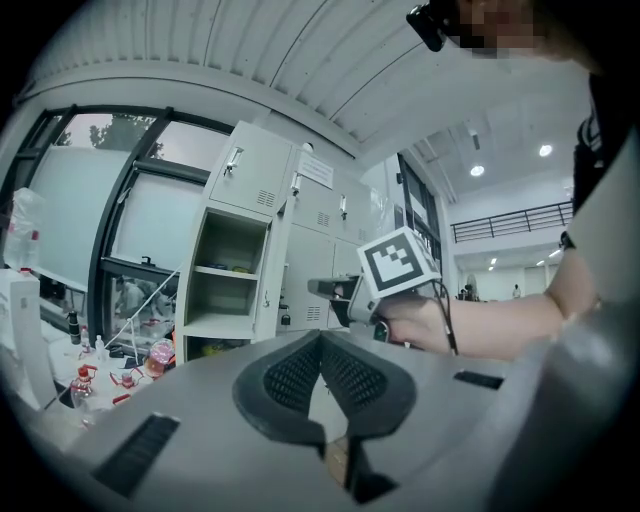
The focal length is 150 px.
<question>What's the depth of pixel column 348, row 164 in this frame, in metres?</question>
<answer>It's roughly 1.641 metres from the lens.</answer>
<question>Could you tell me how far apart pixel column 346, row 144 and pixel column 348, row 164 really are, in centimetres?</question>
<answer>About 23.9 centimetres, straight-line.</answer>
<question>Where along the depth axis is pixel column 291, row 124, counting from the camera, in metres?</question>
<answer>The depth is 1.255 metres.</answer>
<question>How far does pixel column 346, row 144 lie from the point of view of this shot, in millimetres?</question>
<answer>Looks like 1525 millimetres.</answer>
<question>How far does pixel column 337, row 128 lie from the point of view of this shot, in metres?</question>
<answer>Approximately 1.443 metres.</answer>
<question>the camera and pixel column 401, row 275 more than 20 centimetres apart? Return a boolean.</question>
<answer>false</answer>
